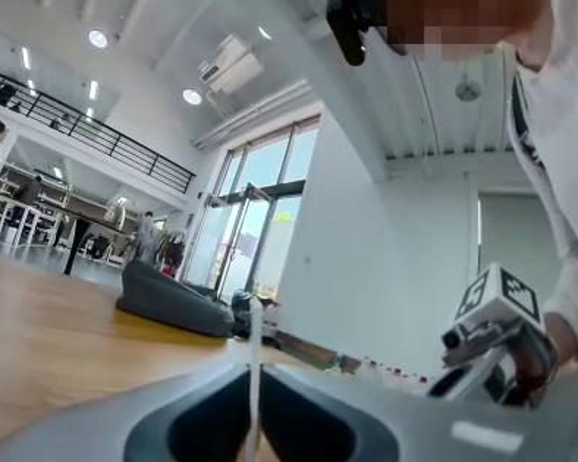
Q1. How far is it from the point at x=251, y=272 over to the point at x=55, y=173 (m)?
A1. Around 6.26 meters.

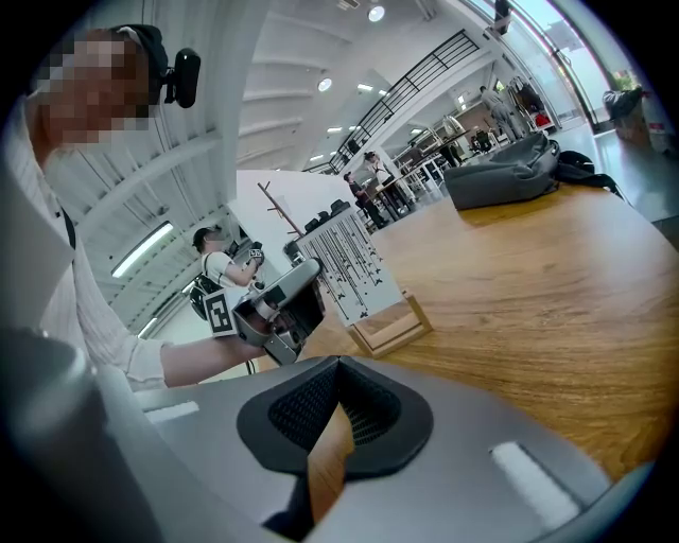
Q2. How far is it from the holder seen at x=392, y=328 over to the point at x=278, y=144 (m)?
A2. Around 6.92 meters.

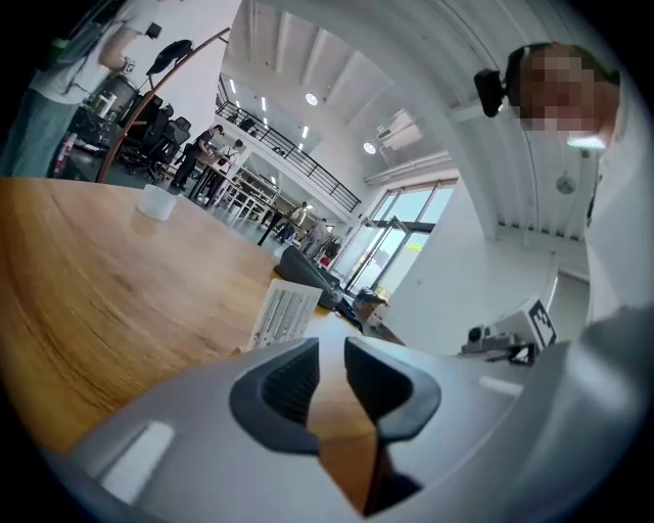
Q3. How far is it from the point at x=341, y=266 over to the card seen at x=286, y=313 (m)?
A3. Around 5.15 meters.

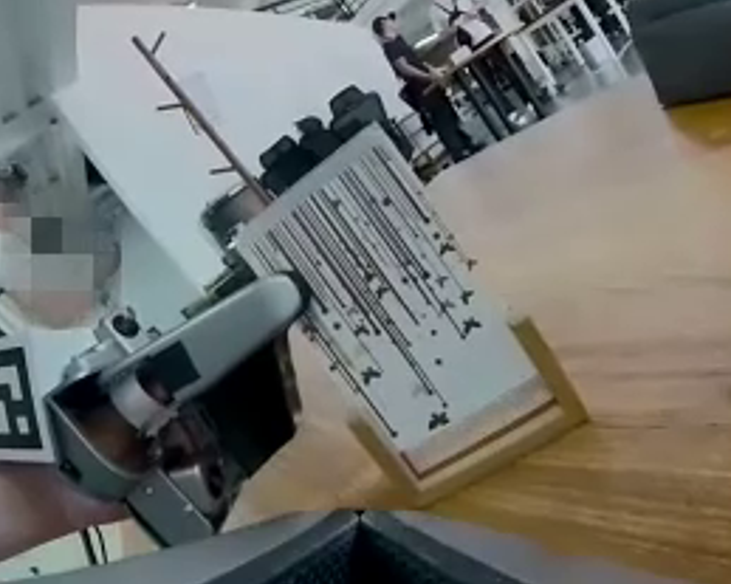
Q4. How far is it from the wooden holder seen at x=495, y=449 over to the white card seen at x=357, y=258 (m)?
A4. Around 0.11 meters.

